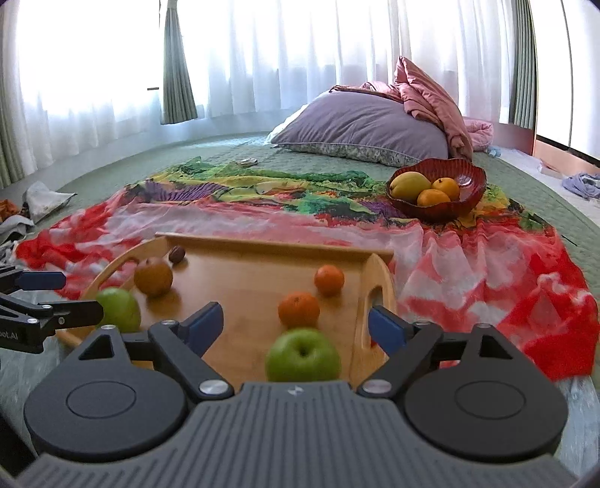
Which one is closer up, the spot at pixel (x=324, y=430) or the spot at pixel (x=365, y=286)?

the spot at pixel (x=324, y=430)

Tell which is farther away: the spot at pixel (x=234, y=276) or the spot at pixel (x=156, y=20).

The spot at pixel (x=156, y=20) is more distant.

Tell me the distance between the camera and the spot at pixel (x=134, y=26). (Unit: centimeters)

About 115.2 cm from the camera.

I want the one farther from the camera, the spot at pixel (x=256, y=279) or the spot at pixel (x=501, y=196).

The spot at pixel (x=501, y=196), I'd say.

What's the as-the-crow-flies distance from the spot at pixel (x=324, y=430) to the spot at pixel (x=365, y=286) (centimeters)?

Roughly 27.8 cm.

